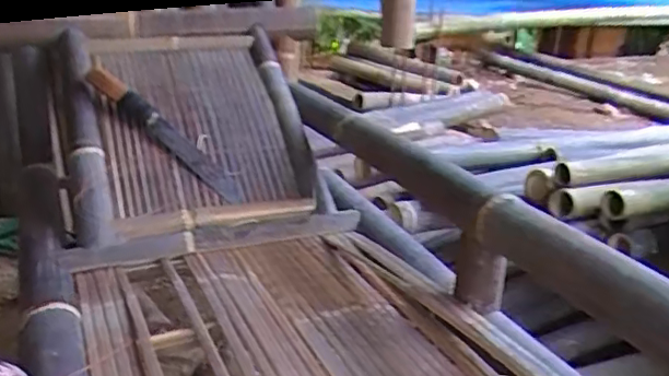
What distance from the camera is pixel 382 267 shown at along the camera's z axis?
2.915 ft

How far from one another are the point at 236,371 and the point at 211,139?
465 mm

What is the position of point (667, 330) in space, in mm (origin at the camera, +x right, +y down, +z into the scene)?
(293, 126, 546)

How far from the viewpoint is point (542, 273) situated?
0.67 metres

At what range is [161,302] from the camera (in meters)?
1.27

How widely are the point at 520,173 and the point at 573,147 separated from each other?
0.40 metres

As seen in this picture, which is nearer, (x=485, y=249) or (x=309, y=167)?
(x=485, y=249)

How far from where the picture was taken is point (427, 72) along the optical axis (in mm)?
2413

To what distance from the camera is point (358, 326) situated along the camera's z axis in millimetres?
760

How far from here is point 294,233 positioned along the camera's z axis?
957 mm

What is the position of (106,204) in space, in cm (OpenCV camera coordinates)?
(-34.5, 2.6, 93.6)

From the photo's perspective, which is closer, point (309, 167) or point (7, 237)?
point (309, 167)

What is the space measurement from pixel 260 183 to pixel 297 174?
0.249 ft

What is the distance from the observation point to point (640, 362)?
1149mm

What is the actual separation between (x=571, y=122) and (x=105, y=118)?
2.04m

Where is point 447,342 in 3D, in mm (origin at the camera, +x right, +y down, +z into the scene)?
(137, 187, 750)

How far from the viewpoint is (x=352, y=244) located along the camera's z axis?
3.153ft

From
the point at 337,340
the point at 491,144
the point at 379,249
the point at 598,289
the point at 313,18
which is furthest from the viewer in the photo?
the point at 491,144

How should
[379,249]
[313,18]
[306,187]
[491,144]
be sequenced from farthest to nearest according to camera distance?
[491,144] > [313,18] > [306,187] > [379,249]

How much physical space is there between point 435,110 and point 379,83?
0.31 metres

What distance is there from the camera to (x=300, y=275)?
0.88m

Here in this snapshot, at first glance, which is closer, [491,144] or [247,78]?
[247,78]

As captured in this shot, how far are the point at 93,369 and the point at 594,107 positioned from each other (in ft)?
7.90
